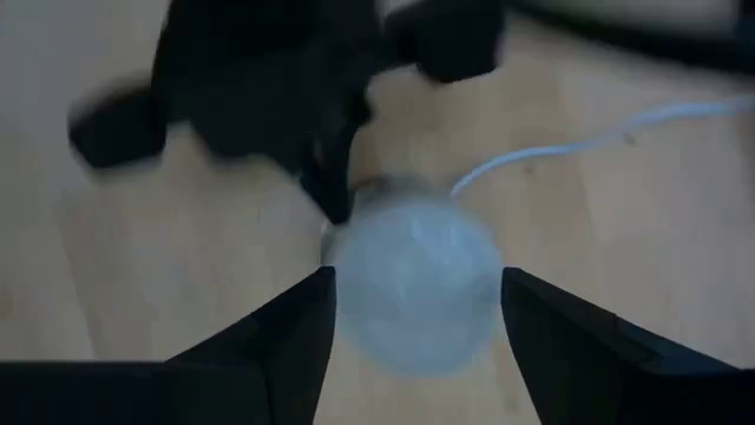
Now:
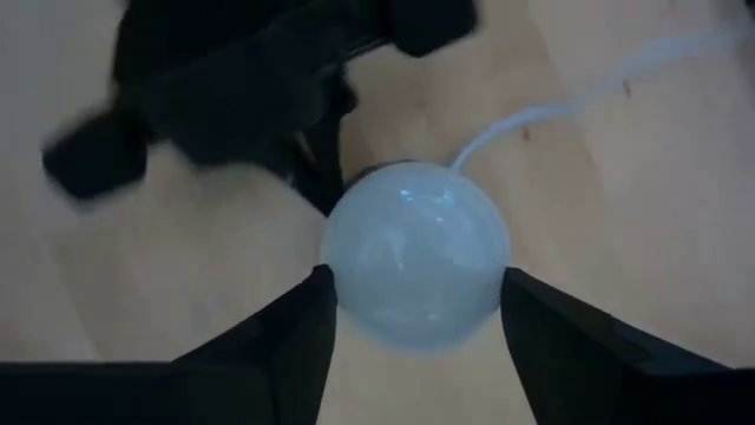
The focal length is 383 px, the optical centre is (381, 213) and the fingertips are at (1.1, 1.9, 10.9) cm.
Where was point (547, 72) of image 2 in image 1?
[560, 115]
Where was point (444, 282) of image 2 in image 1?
[442, 305]
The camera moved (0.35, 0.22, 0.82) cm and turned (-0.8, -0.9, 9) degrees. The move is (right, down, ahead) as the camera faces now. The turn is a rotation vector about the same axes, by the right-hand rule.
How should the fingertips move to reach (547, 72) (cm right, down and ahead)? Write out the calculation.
Match in image 1: (560, 115)
Lens distortion: small
Corrected for the turn = (560, 115) rotated by (0.8, 0.9, -9) degrees = (550, 81)
Disparity in y = 81 − 72 = 9 px, too small to triangulate
Estimated depth ≈ 24.9 cm
Right of the camera = (x − centre x) × depth / focal length = (547 − 381) × 24.9 / 383 = 10.8 cm
Down from the camera = (y − centre y) × depth / focal length = (72 − 213) × 24.9 / 383 = -9.2 cm
From the fingertips = (right, down, depth) − fingertips = (10.8, -9.2, 24.9) − (1.1, 1.9, 10.9) = (9.7, -11.1, 14.0) cm
Between the fingers? no
